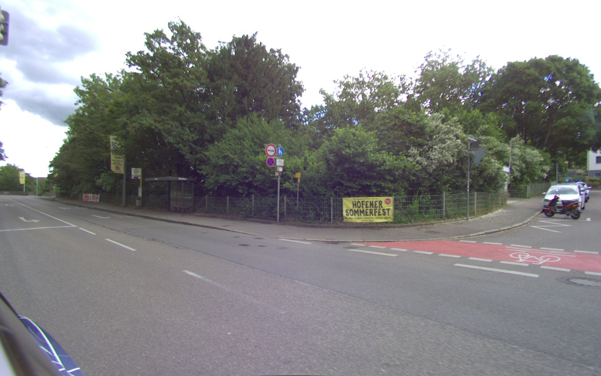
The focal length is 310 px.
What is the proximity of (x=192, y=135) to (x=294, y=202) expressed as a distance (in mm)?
9560

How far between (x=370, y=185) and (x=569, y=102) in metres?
31.6

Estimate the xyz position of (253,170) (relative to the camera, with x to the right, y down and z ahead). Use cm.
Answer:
(-238, -87, 1732)

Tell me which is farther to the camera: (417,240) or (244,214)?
(244,214)

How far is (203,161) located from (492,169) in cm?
1725

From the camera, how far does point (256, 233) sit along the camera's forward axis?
1217 cm

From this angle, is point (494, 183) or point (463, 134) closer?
point (463, 134)

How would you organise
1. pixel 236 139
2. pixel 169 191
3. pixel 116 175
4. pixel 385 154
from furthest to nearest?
pixel 116 175 > pixel 169 191 > pixel 236 139 > pixel 385 154

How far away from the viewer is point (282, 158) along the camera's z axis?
15315mm

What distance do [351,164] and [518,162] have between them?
21768 mm

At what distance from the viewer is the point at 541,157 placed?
28281 millimetres

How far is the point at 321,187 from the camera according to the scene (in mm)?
13700

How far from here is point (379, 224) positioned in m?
12.4

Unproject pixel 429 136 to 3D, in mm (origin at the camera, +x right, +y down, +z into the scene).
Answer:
(6239, -2284, 14568)

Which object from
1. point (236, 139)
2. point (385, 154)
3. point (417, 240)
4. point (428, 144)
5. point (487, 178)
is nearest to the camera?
point (417, 240)

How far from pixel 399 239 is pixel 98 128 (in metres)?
36.6

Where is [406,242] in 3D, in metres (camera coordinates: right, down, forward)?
(3.51, 1.71, 9.87)

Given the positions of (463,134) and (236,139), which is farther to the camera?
(236,139)

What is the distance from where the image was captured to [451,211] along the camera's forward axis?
13.5m

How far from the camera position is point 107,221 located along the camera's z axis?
18011mm

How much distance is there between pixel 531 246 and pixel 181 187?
21.4m

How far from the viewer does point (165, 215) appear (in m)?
20.9

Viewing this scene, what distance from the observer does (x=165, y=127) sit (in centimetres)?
2096
